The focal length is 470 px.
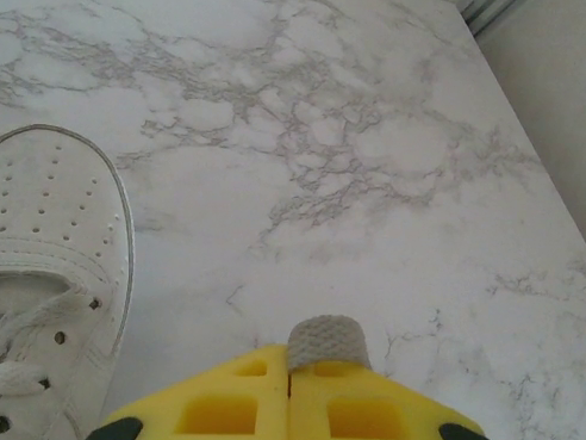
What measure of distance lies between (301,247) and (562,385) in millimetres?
246

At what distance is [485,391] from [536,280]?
14.0cm

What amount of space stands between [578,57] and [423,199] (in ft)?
1.062

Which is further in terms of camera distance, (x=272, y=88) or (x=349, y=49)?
(x=349, y=49)

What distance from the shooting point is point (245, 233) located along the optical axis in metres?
0.267

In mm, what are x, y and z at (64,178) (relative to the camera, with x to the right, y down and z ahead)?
(-82, -15, 166)

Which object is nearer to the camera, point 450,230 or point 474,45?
point 450,230

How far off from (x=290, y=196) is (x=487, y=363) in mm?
183

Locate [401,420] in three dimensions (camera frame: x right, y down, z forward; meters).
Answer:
(0.016, 0.029, 0.066)

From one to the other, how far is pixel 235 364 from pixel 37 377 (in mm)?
69

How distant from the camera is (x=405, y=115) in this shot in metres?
0.412

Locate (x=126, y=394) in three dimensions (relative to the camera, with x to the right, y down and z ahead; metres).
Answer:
(-0.071, 0.075, 0.198)

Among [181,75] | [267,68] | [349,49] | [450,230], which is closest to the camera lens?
[181,75]

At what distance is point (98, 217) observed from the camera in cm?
16.7

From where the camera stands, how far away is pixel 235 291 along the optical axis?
247mm

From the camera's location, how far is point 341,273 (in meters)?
0.292

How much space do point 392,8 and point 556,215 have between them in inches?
10.76

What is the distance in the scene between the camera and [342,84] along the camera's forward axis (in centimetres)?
38.1

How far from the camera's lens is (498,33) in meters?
0.604

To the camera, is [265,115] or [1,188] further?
[265,115]

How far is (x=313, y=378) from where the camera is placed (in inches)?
3.03

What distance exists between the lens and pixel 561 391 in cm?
35.7

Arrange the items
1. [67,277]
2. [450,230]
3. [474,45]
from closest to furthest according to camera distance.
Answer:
[67,277]
[450,230]
[474,45]
